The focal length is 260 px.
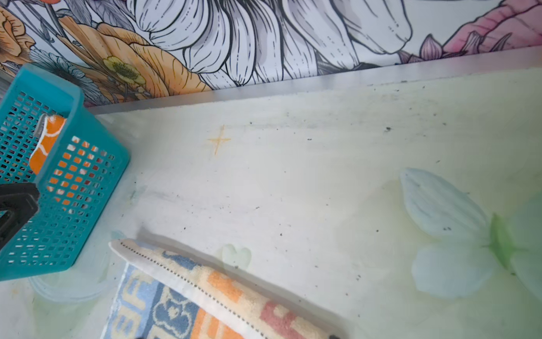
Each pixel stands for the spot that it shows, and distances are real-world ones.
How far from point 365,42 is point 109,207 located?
367mm

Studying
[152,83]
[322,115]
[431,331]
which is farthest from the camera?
[152,83]

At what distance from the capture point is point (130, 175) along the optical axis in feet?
1.182

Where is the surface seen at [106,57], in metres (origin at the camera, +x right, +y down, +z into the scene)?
(-0.247, -0.155, 0.380)

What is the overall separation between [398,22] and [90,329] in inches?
17.40

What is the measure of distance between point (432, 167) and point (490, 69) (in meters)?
0.085

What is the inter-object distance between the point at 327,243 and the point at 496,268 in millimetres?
98

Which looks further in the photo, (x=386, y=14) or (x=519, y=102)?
(x=386, y=14)

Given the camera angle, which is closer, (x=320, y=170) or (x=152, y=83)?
(x=320, y=170)

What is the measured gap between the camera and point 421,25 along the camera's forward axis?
9.30 inches

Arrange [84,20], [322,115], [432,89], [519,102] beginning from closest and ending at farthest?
[519,102], [432,89], [322,115], [84,20]

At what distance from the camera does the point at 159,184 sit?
325 millimetres

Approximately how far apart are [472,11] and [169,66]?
31.6 centimetres

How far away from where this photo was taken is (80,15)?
0.314 meters

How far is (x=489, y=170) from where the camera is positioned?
19.2 centimetres

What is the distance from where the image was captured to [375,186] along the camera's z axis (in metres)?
0.216

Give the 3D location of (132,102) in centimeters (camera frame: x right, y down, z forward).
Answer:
(-25.2, -11.3, 46.0)

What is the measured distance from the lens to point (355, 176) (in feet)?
0.740

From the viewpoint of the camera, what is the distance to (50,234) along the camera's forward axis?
29.5cm

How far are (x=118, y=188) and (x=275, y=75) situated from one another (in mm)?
266

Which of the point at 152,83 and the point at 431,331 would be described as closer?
the point at 431,331

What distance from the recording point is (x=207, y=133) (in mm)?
323

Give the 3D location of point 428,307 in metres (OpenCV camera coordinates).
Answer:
(0.099, 0.083, 0.172)
